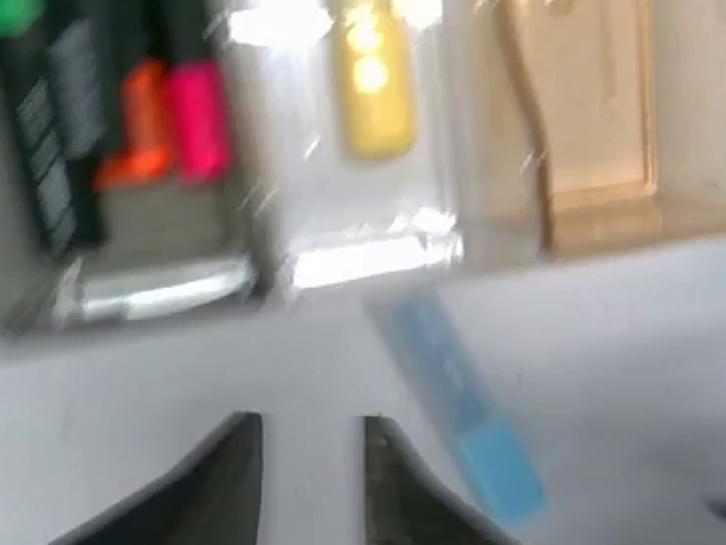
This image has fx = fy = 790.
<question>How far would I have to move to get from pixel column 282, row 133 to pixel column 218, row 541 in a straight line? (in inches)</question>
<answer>Best guess: 8.0 in.</answer>
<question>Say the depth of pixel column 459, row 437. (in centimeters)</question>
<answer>Pixel column 459, row 437 sits about 29.9 cm away.</answer>
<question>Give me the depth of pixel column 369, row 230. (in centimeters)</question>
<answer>Pixel column 369, row 230 sits about 29.4 cm away.</answer>
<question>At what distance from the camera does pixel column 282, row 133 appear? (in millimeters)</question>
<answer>It's 283 mm away.</answer>
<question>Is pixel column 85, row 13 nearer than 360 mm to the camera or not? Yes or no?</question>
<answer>yes</answer>
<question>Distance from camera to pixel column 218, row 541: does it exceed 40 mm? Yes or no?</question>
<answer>yes</answer>
